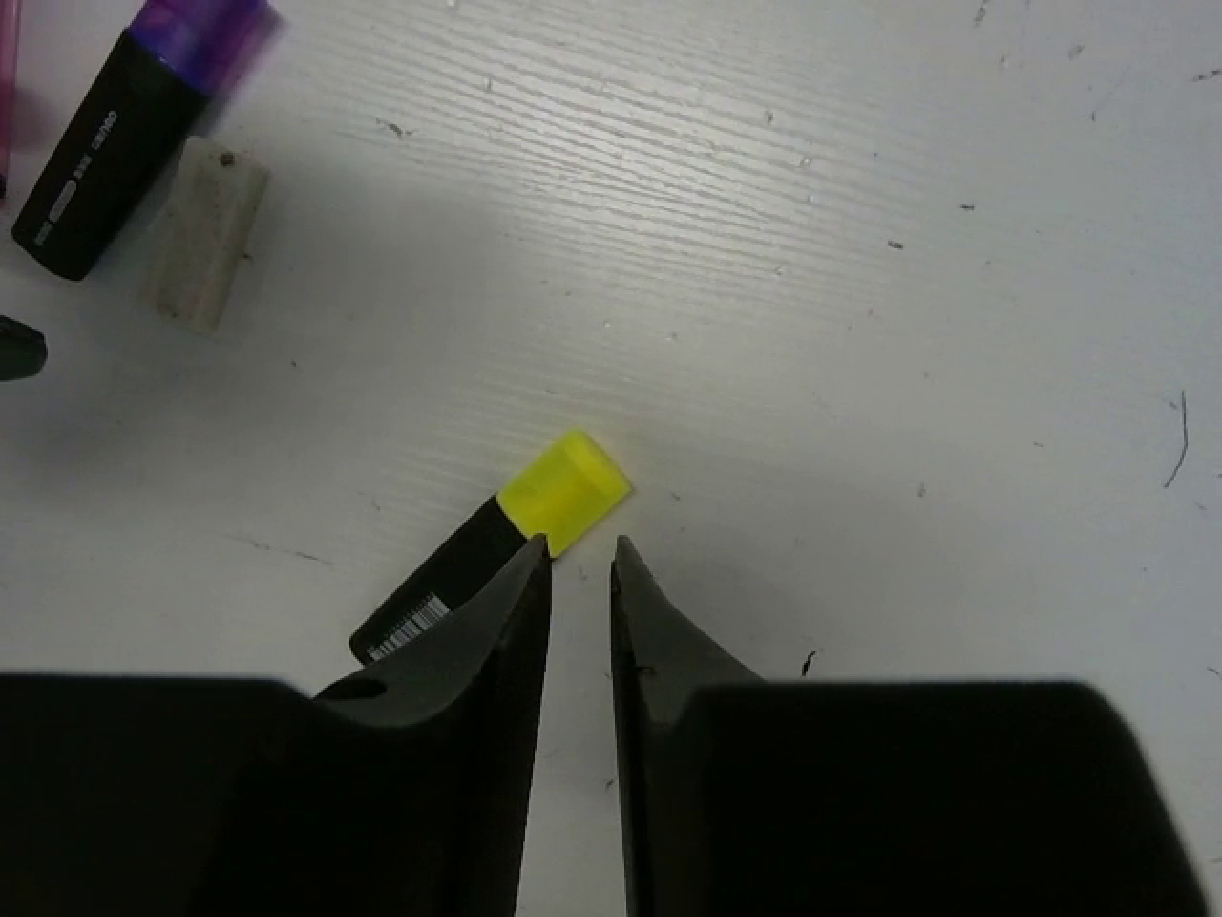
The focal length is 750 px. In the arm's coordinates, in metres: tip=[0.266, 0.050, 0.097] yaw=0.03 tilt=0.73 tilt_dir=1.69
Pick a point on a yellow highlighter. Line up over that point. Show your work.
Yellow highlighter: pixel (575, 486)
Spot straight below the gripper: (612, 485)
Gap right in the picture ~ -0.011 m
Gap up in the picture ~ -0.001 m
Picture right, in the arm's axes = (cos(yaw), sin(yaw)) = (cos(0.03), sin(0.03)) = (1.000, 0.030)
Picture up, in the arm's axes = (-sin(yaw), cos(yaw)) = (-0.030, 1.000)
Move = gap right * picture right + gap up * picture up = -0.011 * (1.000, 0.030) + (-0.001) * (-0.030, 1.000) = (-0.011, -0.001) m
Goal = tip + move = (0.266, 0.050) + (-0.011, -0.001) = (0.255, 0.049) m
Length of the move = sqrt((-0.011)**2 + (-0.001)**2) = 0.011 m
Lined up already (within 0.02 m)? 0.011 < 0.02, so yes
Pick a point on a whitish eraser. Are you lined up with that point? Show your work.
Whitish eraser: pixel (205, 220)
Spot straight below the gripper: (612, 485)
Gap right in the picture ~ -0.121 m
Gap up in the picture ~ 0.078 m
Picture right, in the arm's axes = (cos(yaw), sin(yaw)) = (cos(0.03), sin(0.03)) = (1.000, 0.030)
Picture up, in the arm's axes = (-sin(yaw), cos(yaw)) = (-0.030, 1.000)
Move = gap right * picture right + gap up * picture up = -0.121 * (1.000, 0.030) + 0.078 * (-0.030, 1.000) = (-0.123, 0.074) m
Goal = tip + move = (0.266, 0.050) + (-0.123, 0.074) = (0.143, 0.124) m
Length of the move = sqrt((-0.123)**2 + 0.074**2) = 0.144 m
Lined up (within 0.02 m)? 0.144 >= 0.02, so no
